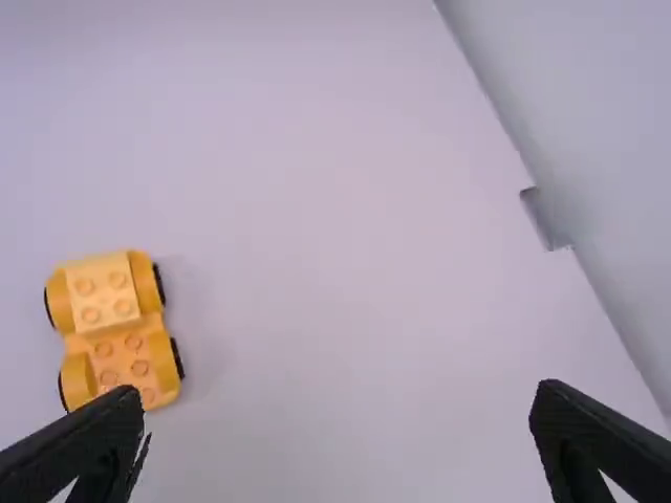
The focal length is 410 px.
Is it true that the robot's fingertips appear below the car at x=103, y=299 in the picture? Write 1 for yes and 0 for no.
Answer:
1
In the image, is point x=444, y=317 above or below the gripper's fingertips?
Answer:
above
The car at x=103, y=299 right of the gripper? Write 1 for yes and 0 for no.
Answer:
0
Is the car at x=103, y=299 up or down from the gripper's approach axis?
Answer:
down
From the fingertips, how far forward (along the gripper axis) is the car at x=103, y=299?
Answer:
12.0 cm
